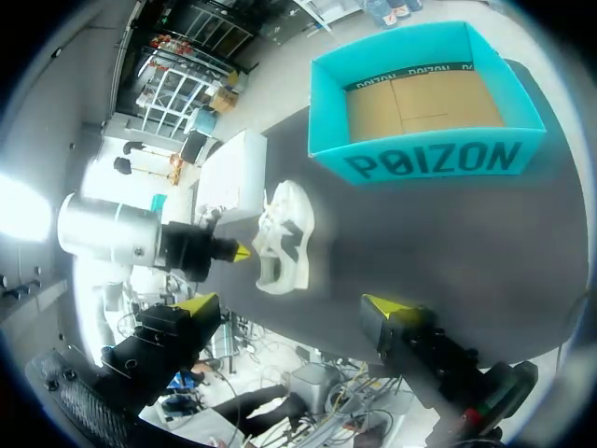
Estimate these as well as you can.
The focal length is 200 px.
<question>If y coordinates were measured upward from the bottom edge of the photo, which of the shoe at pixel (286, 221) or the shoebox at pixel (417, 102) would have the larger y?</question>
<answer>the shoebox</answer>
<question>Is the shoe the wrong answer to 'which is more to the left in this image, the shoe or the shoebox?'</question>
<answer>no</answer>
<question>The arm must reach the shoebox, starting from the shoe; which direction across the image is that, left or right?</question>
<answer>right</answer>
